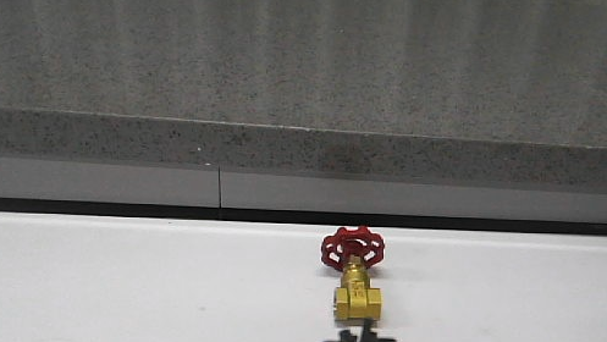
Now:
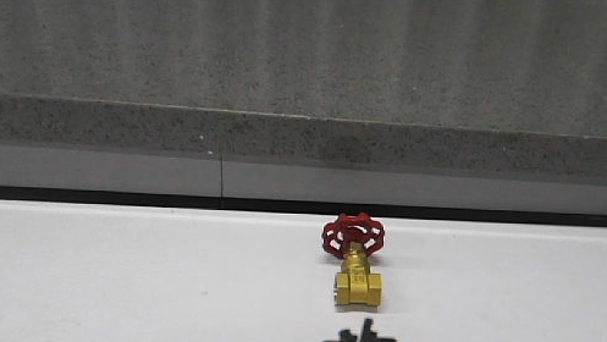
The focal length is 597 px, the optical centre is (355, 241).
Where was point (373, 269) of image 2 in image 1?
[372, 282]
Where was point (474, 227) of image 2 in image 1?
[475, 237]
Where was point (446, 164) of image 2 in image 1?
[446, 174]
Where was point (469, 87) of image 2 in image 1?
[470, 95]
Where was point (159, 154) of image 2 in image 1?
[156, 166]
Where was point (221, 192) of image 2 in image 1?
[219, 202]
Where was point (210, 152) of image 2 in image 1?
[208, 163]
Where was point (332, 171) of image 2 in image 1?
[332, 182]
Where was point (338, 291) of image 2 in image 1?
[338, 306]
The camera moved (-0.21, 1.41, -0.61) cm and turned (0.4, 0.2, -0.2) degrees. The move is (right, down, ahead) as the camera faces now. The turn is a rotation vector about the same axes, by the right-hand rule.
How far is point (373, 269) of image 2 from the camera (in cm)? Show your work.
In image 1: (372, 282)
Lens distortion: small
With the camera's turn undone = (372, 282) rotated by (-0.4, -0.2, 0.2) degrees = (370, 286)
Shift in y = 286 - 269 = 17 px
Pixels from centre = 286 - 241 = 45 px
Depth = (focal length * move down - pixels from centre * move ahead) / shift = (597 * 1.41 - 45 * (-0.61)) / 17 = (841.77 - (-27.45)) / 17 = 869.22 / 17 = 51.1 cm
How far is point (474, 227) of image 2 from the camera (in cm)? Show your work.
In image 1: (475, 237)
Lens distortion: small
With the camera's turn undone = (475, 237) rotated by (-0.4, -0.2, 0.2) degrees = (473, 242)
Shift in y = 242 - 227 = 15 px
Pixels from centre = 242 - 241 = 1 px
Depth = (focal length * move down - pixels from centre * move ahead) / shift = (597 * 1.41 - 1 * (-0.61)) / 15 = (841.77 - (-0.61)) / 15 = 842.38 / 15 = 56.2 cm
